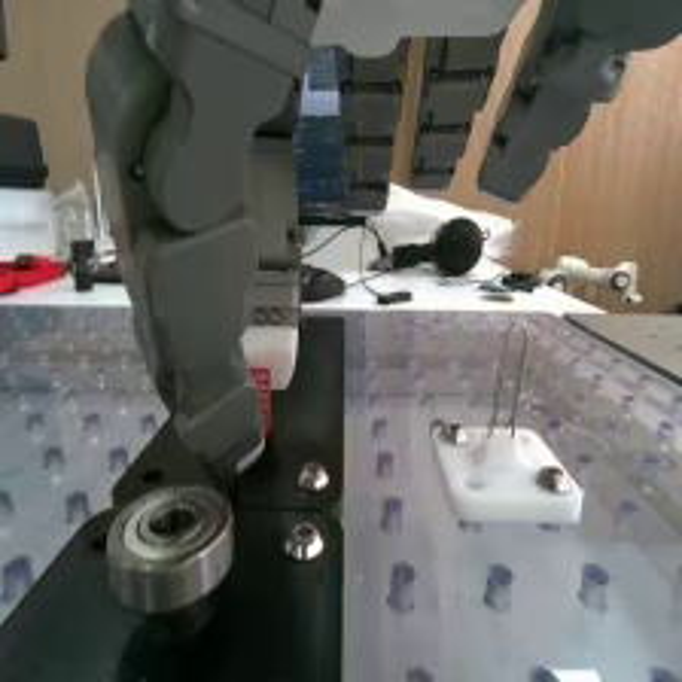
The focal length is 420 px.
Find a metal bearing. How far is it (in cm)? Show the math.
Pixel: (168, 549)
Endpoints: (108, 551), (232, 551)
Apparent size = 232 - 108 = 124 px
Actual size ≈ 2.3 cm
Distance = focal length * actual size / apparent size = 420 * 2.3 / 124 = 7.8 cm
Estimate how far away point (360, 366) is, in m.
0.239
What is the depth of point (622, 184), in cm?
258.2
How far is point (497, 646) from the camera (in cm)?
9.1
